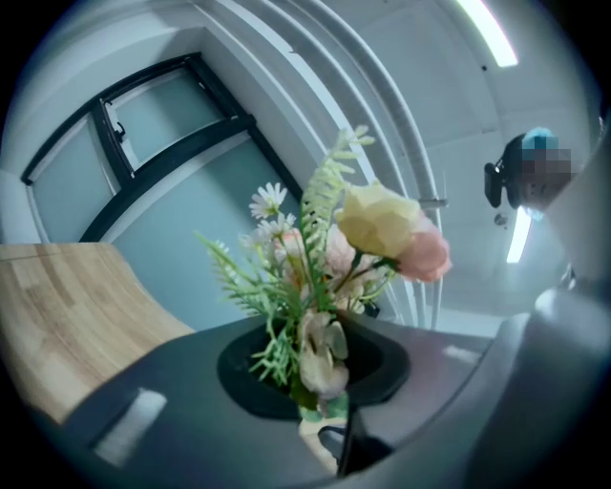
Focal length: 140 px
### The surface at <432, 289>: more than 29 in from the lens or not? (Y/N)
Y

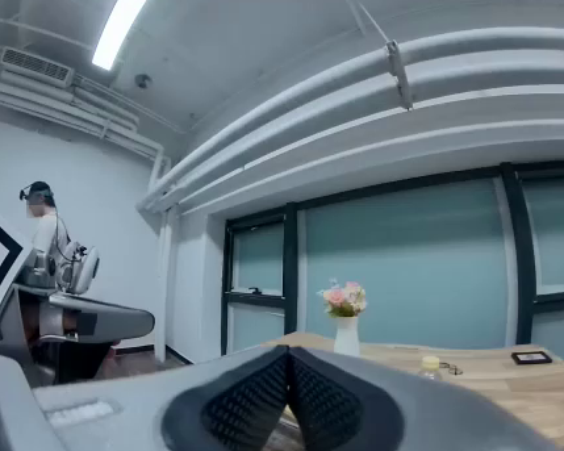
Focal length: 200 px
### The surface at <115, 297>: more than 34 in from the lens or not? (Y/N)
Y

